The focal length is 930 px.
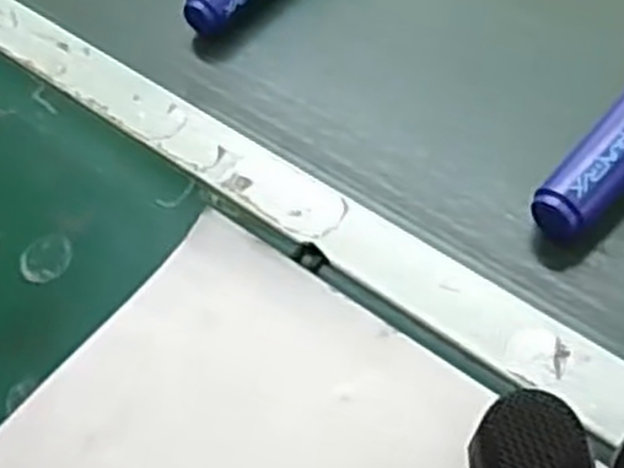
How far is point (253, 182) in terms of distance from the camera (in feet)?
1.74

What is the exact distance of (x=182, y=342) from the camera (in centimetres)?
47.6

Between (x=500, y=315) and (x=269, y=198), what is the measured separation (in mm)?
142

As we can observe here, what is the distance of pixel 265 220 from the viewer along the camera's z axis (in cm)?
51.0

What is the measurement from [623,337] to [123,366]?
0.24 meters

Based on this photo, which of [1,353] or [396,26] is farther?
[396,26]

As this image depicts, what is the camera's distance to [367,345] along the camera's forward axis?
0.46 metres

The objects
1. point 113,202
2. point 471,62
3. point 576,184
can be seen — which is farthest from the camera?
point 471,62

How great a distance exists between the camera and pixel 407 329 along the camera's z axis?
1.507ft

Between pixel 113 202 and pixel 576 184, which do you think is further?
pixel 113 202

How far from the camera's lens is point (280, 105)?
581 millimetres

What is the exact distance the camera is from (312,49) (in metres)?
0.61

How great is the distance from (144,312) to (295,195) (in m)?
0.10

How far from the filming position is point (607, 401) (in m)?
0.43

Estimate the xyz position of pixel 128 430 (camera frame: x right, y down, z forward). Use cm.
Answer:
(-8.5, 9.0, 45.3)

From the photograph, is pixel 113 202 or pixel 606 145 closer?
pixel 606 145

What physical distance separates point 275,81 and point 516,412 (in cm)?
29.8

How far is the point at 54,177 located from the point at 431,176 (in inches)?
8.63

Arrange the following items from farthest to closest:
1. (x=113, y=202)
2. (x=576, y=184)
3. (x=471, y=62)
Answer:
(x=471, y=62)
(x=113, y=202)
(x=576, y=184)

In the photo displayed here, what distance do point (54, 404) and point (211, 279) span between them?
0.10 metres

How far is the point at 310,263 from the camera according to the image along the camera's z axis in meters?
0.49

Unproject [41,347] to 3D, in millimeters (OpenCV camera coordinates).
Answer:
(-137, 56, 488)

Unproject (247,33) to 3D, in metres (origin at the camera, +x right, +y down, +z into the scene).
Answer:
(-0.044, -0.137, 0.630)
